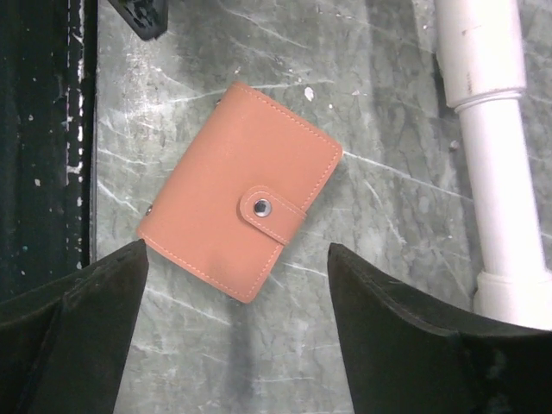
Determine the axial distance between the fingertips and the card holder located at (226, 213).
Roughly 5 cm.
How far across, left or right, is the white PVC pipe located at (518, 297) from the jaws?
Right 13 cm.
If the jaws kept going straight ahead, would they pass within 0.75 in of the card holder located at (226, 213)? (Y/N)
N.
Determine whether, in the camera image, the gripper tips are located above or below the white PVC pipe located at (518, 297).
Above.
